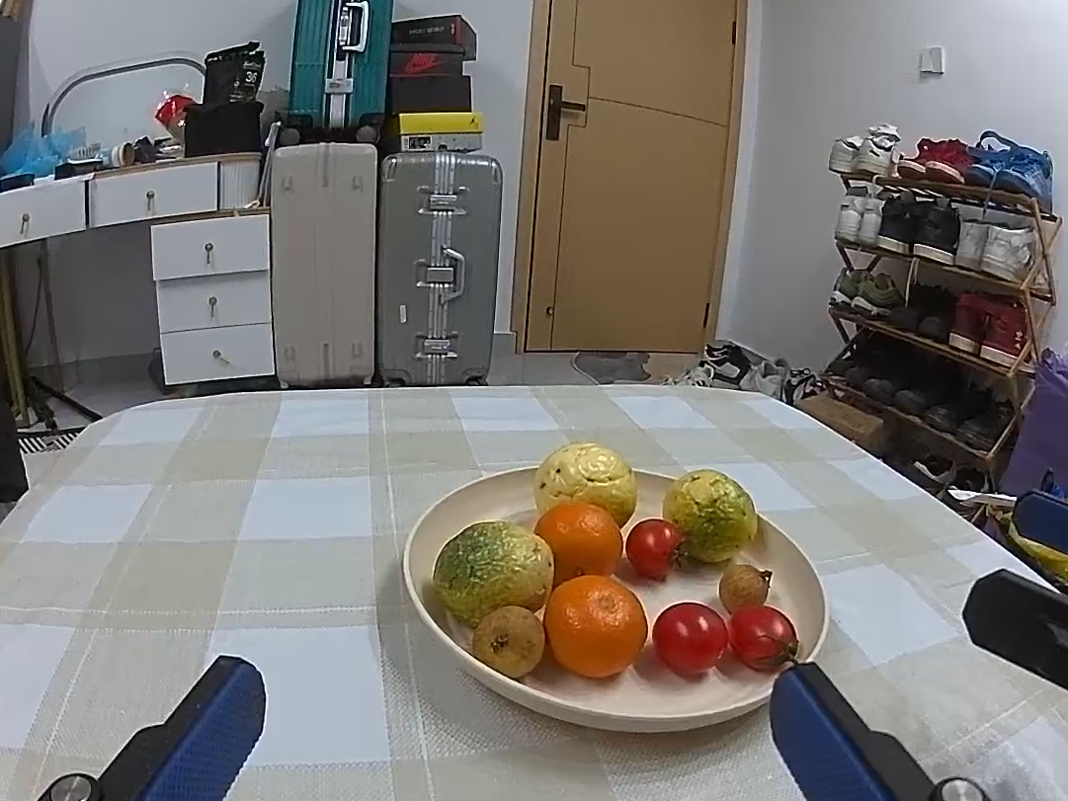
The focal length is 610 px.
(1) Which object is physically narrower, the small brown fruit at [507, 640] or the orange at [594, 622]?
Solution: small brown fruit
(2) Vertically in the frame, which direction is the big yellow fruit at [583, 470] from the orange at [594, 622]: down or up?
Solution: up
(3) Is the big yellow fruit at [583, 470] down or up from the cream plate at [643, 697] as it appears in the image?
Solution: up
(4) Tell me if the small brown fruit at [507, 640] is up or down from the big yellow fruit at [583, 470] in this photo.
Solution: down
